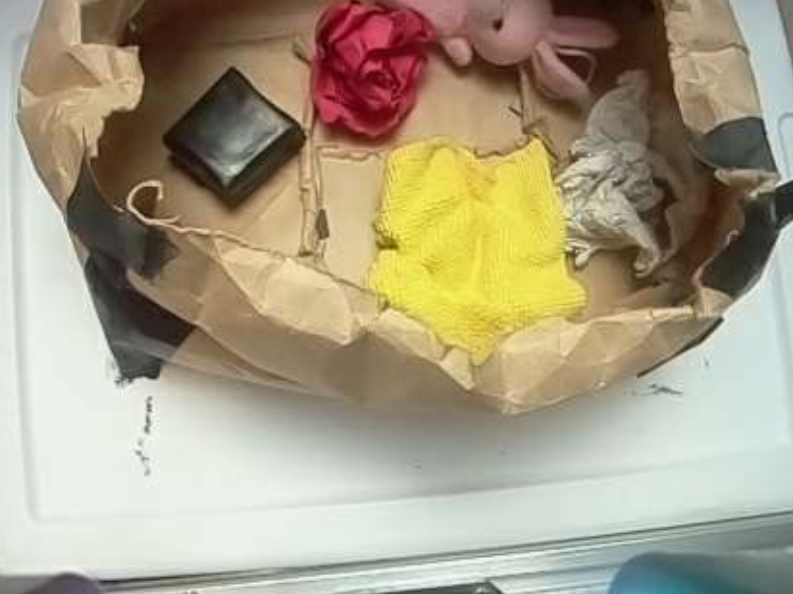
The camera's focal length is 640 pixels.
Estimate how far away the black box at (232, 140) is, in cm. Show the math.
True span ≈ 4.8 cm
Edges: (196, 177), (271, 102)
Apparent span = √((271 − 196)² + (177 − 102)²) = 106 px
Distance from the camera = focal length × true span / apparent span = 640 × 4.8 / 106 = 29.0 cm
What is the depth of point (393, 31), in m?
0.27
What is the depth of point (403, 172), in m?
0.28
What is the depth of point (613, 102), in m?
0.28
